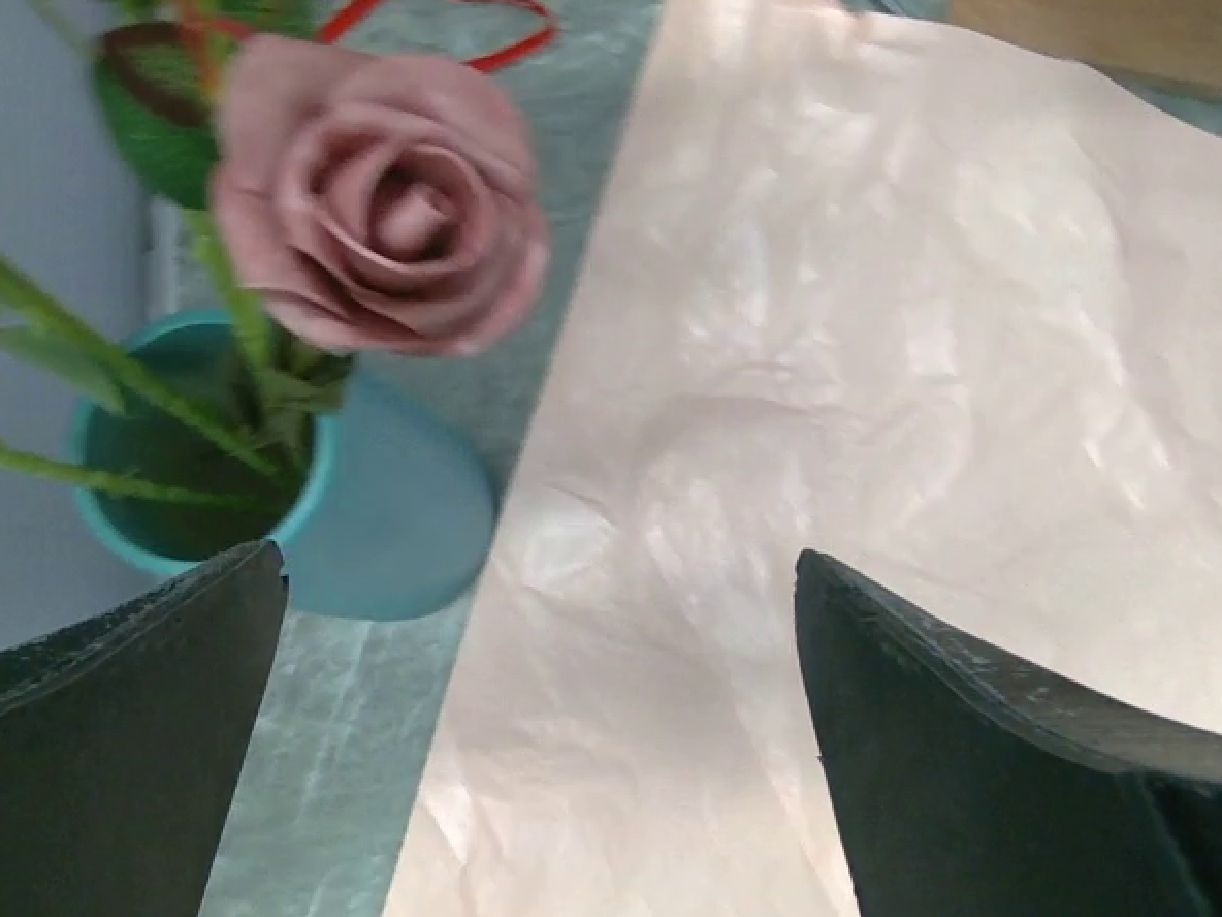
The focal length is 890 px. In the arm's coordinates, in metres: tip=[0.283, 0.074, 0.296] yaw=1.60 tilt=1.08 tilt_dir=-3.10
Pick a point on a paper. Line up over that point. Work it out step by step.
Paper: at (1002, 343)
Going straight down, the gripper lands at: (570, 612)
Gap right in the picture ≈ 0.212 m
Gap up in the picture ≈ 0.133 m
Picture right, in the arm's axes = (cos(yaw), sin(yaw)) = (cos(1.60), sin(1.60)) = (-0.029, 1.000)
Picture up, in the arm's axes = (-sin(yaw), cos(yaw)) = (-1.000, -0.029)
Move = gap right * picture right + gap up * picture up = 0.212 * (-0.029, 1.000) + 0.133 * (-1.000, -0.029) = (-0.139, 0.208) m
Target = tip + move = (0.283, 0.074) + (-0.139, 0.208) = (0.144, 0.282) m
Distance to move = sqrt((-0.139)^2 + 0.208^2) = 0.250 m
Lined up before moving (within 0.02 m)? 0.250 >= 0.02, so no
